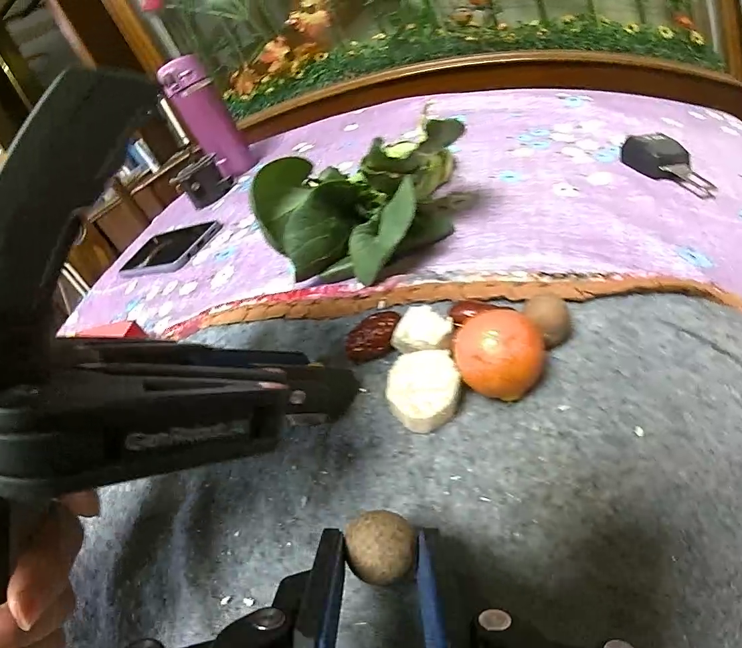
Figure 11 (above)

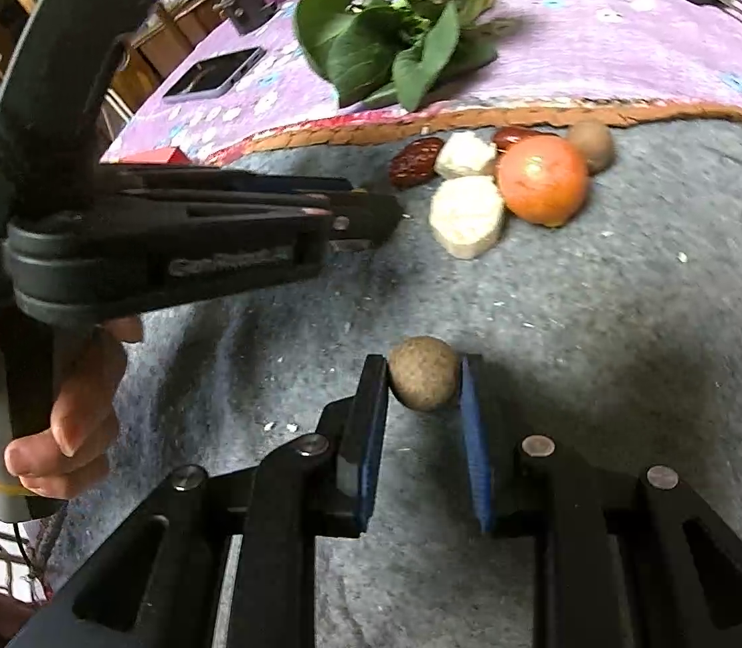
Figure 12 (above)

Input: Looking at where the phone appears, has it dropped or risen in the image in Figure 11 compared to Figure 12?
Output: dropped
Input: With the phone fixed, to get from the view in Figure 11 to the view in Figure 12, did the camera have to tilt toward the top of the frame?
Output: no
